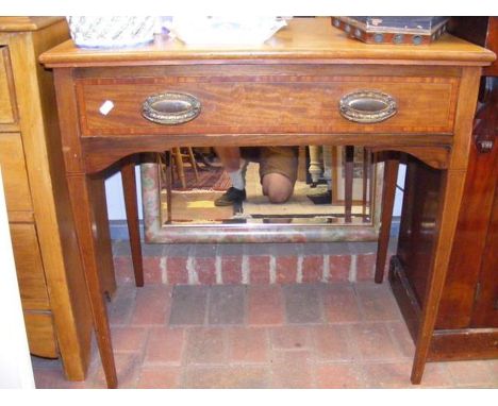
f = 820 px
farther from lens, the red brick at pixel (338, 376) or the dark storage box = red brick
distance between the dark storage box at pixel (393, 29) and the red brick at pixel (338, 376) (centimetres) = 87
farther from viewpoint pixel (33, 79) vs pixel (244, 314) = pixel (244, 314)
pixel (219, 299) range from camera (centimetres) = 238
